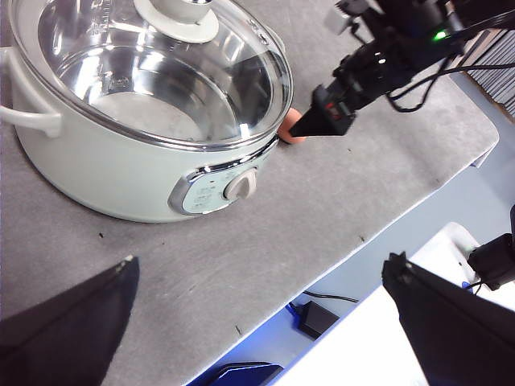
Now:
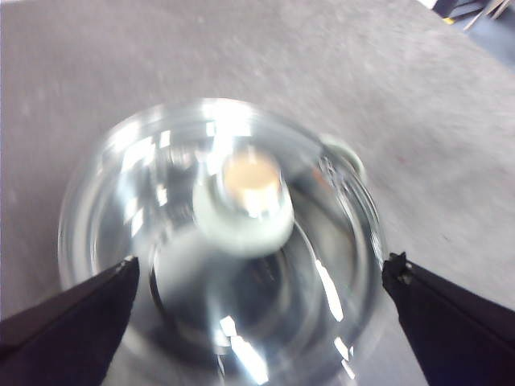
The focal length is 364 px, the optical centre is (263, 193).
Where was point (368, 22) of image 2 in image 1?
out of view
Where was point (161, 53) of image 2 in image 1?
out of view
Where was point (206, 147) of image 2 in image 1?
out of view
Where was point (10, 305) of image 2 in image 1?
out of view
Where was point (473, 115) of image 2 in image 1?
hidden
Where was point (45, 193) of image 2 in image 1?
out of view
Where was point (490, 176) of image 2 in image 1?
[393, 117]
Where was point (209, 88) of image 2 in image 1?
out of view
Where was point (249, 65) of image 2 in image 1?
out of view
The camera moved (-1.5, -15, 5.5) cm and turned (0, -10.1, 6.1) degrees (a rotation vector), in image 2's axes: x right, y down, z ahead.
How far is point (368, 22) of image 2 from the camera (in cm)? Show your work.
In image 1: out of view, so can't triangulate
Estimated depth ≈ 77.8 cm
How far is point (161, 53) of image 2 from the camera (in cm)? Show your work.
In image 1: out of view, so can't triangulate
Estimated depth ≈ 57.0 cm
